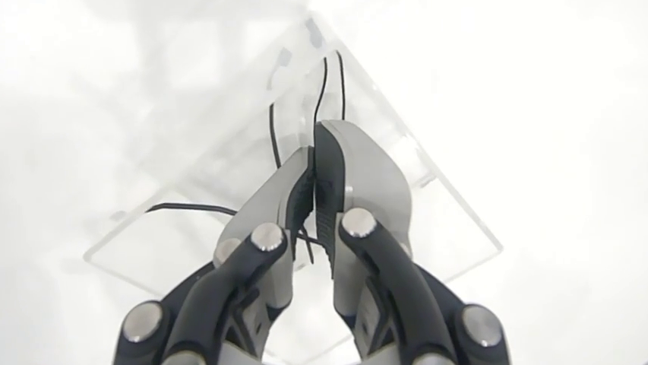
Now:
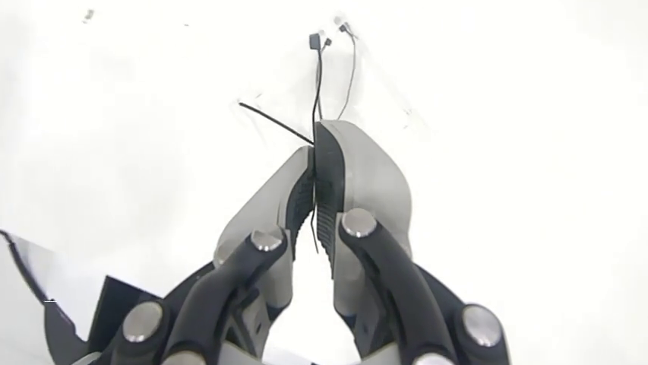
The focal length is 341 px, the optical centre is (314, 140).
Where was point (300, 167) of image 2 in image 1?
moved
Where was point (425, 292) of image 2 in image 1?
on the gripper
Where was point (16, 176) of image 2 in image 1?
out of view
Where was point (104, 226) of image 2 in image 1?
out of view
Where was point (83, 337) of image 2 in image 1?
hidden
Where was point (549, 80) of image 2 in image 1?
out of view
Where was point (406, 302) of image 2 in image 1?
on the gripper
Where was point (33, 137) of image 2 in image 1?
out of view
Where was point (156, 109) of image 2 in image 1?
out of view
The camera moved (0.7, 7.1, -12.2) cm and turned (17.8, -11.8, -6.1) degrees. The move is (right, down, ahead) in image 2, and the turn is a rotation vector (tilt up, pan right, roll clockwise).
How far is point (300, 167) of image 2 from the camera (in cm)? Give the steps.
In image 1: it moved, so can't triangulate
Estimated depth ≈ 11.1 cm
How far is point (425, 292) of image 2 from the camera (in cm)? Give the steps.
In image 1: it moves with the camera, so can't triangulate
Estimated depth ≈ 7.2 cm
